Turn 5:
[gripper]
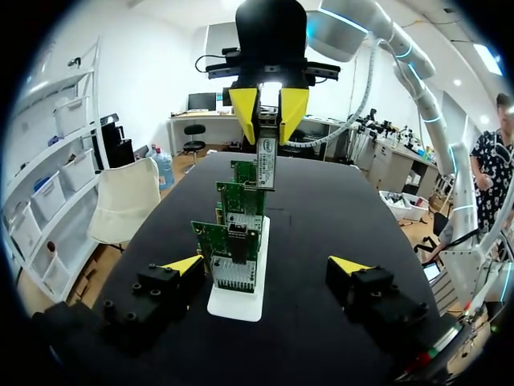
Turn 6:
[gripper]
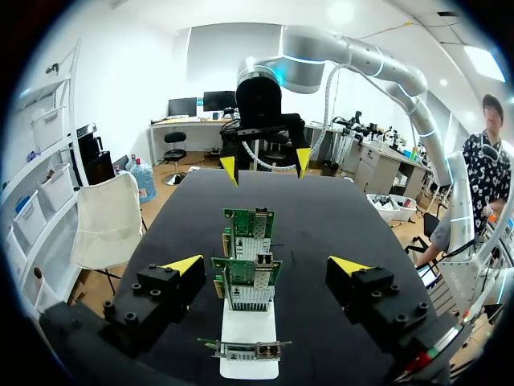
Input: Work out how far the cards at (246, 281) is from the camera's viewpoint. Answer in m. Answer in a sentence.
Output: It's roughly 0.16 m from the lens.
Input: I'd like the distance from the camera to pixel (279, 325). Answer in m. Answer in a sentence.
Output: It's about 0.21 m away.
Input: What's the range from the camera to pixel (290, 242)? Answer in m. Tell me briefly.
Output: Approximately 0.37 m.
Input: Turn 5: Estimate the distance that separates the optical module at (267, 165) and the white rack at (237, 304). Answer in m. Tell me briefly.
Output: ~0.21 m
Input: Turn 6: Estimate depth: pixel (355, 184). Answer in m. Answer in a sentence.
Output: It's roughly 0.65 m from the lens.
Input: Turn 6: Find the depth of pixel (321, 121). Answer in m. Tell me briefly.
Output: Approximately 2.64 m.
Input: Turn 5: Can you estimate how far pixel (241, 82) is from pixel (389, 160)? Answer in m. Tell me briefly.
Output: Around 1.99 m, point to point.
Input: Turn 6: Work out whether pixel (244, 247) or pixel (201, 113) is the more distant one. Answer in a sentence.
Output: I think pixel (201, 113).
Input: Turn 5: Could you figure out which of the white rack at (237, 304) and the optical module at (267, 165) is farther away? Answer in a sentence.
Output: That's the white rack.
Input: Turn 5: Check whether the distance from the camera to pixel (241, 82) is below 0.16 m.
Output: yep
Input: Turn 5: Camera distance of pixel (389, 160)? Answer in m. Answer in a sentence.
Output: It's roughly 1.48 m from the lens.
